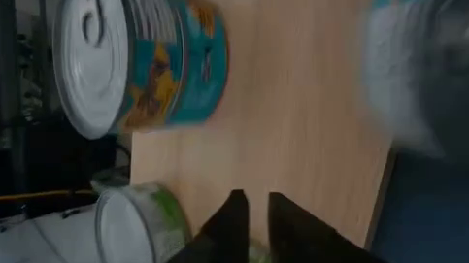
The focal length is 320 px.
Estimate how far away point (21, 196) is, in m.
1.900
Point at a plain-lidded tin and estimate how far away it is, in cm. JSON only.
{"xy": [140, 46], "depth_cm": 13.7}
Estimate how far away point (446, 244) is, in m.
0.152
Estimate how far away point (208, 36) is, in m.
0.165
